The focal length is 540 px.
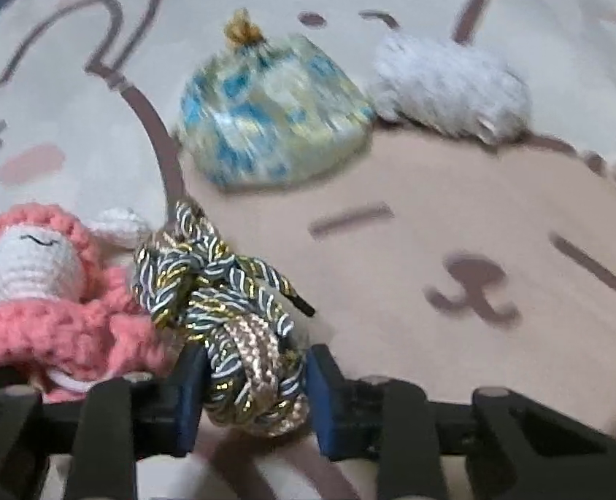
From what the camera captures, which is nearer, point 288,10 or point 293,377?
point 293,377

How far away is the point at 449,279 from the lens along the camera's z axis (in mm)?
203

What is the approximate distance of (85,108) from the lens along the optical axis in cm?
30.9

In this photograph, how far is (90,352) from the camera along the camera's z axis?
0.16m

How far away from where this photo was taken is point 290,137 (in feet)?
0.77

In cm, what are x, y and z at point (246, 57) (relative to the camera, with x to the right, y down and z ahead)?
(-3.1, -9.8, 26.4)

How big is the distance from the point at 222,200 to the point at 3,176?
147mm

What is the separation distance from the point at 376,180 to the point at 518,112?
2.82 inches

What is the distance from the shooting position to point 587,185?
21.9 centimetres

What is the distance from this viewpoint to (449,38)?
0.29 meters

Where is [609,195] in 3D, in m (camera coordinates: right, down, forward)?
(0.135, -0.022, 0.214)

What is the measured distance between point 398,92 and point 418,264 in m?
0.08

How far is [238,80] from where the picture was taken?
251 mm

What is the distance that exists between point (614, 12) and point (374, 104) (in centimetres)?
19.2

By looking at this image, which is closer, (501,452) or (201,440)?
(501,452)

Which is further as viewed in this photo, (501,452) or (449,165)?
(449,165)

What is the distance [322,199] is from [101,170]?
0.410ft

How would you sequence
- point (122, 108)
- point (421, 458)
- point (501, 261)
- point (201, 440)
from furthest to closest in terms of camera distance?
point (122, 108) > point (501, 261) > point (201, 440) > point (421, 458)

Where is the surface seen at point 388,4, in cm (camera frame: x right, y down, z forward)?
(5.4, -15.7, 32.2)

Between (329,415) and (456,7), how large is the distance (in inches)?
11.27

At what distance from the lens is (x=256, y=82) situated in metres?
0.25

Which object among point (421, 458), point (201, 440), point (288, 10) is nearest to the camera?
point (421, 458)

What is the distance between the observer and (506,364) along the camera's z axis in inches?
7.08
